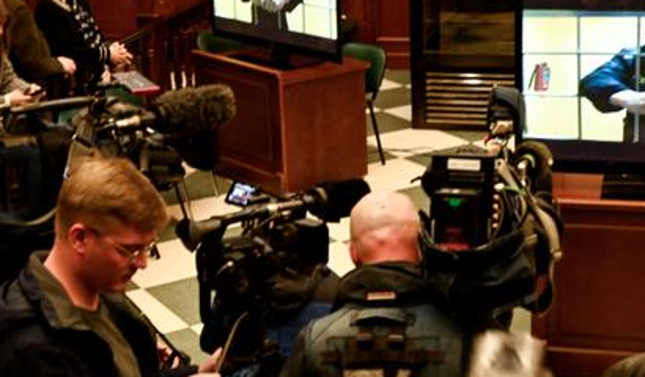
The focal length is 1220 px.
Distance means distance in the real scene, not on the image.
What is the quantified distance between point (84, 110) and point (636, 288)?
2.16m

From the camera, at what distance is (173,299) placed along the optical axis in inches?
224

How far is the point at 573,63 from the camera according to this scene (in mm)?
4658

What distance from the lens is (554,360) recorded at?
15.7 feet

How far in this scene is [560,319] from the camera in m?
4.74

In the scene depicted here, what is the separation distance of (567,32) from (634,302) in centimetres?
107

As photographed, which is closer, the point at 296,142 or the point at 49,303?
the point at 49,303

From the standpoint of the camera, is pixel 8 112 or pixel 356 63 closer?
pixel 8 112

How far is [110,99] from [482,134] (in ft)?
15.5

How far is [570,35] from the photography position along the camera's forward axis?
4630mm

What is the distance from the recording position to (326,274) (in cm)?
300

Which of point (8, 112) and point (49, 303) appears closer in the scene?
point (49, 303)

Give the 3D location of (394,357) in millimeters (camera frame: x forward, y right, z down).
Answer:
(2493, 147, 347)

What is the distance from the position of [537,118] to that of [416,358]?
246 cm

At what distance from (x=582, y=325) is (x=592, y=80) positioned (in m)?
0.95

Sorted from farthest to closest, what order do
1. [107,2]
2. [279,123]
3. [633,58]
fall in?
1. [107,2]
2. [279,123]
3. [633,58]

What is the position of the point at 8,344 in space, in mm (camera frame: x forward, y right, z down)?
(2264, -577, 288)

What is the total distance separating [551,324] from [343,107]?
8.66ft

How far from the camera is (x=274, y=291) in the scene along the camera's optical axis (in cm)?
281

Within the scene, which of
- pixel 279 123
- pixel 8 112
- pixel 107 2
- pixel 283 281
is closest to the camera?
pixel 283 281

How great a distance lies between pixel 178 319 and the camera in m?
5.45

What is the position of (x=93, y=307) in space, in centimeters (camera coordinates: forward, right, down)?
(245, -46, 24)

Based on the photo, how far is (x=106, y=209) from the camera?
7.60 feet
